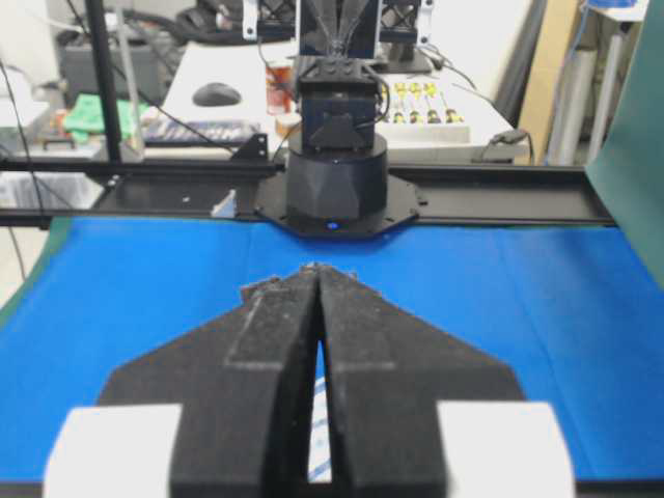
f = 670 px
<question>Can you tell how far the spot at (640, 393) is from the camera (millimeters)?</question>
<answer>546 mm</answer>
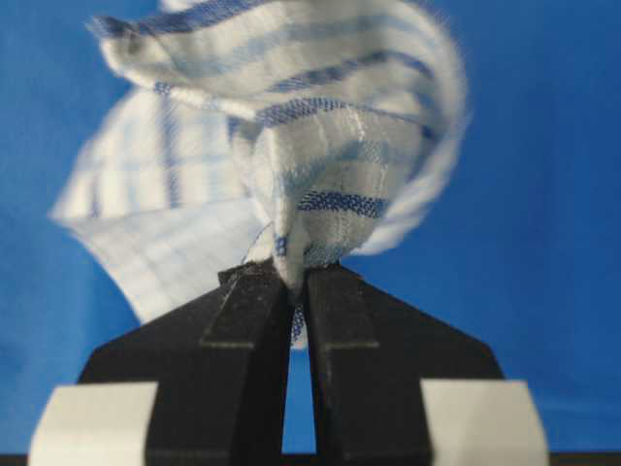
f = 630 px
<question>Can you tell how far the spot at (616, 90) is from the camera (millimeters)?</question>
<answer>340 mm</answer>
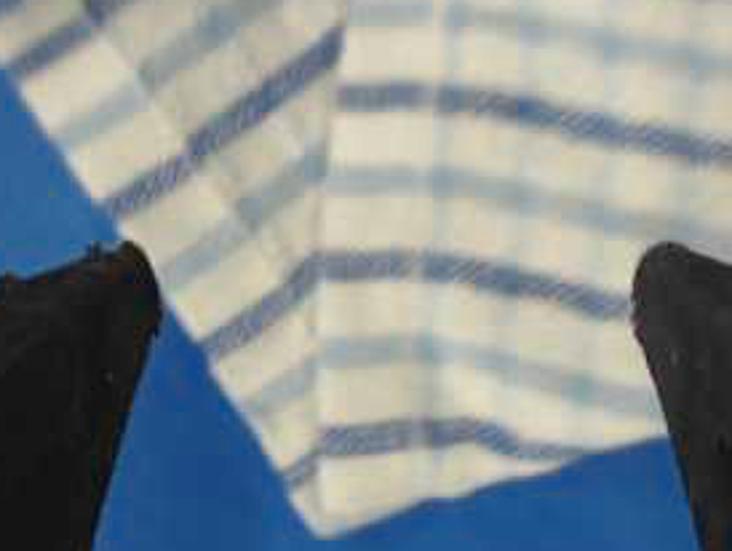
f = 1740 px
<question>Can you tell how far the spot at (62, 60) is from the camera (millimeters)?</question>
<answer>284 mm</answer>
